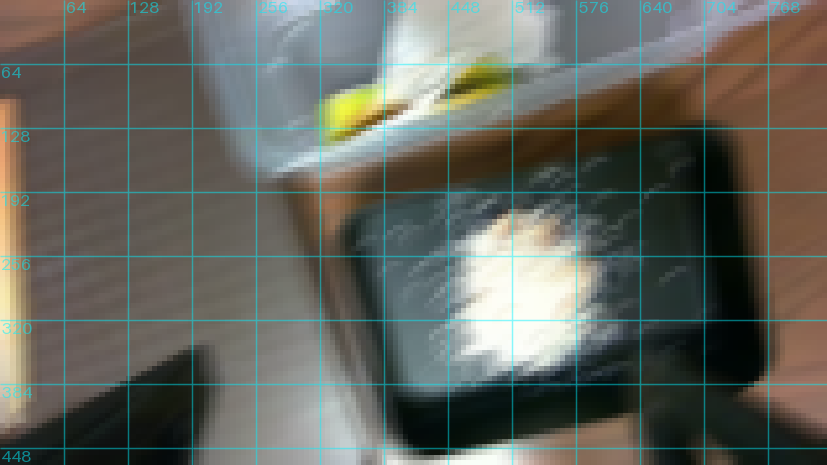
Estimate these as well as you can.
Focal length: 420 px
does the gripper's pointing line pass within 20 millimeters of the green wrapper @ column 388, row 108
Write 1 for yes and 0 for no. 0
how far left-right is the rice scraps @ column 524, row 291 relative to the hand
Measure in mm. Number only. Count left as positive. -86
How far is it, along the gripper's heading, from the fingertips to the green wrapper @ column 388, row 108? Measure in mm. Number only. 232
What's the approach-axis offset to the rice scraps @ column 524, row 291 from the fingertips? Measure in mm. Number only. 203
